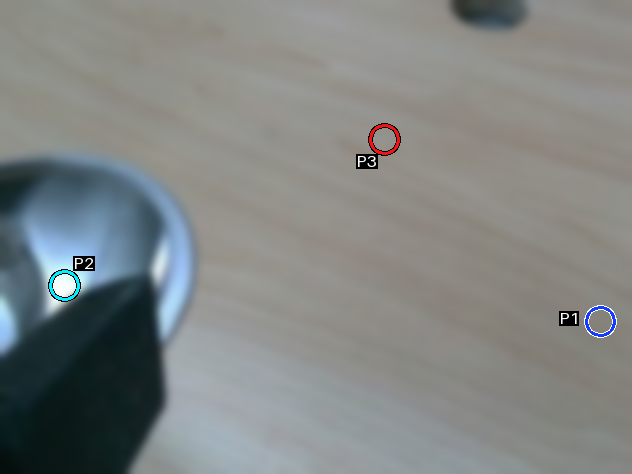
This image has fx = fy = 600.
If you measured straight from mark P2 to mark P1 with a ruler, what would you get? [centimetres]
22.5 cm
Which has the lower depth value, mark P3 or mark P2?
mark P2
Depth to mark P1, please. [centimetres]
23.9 cm
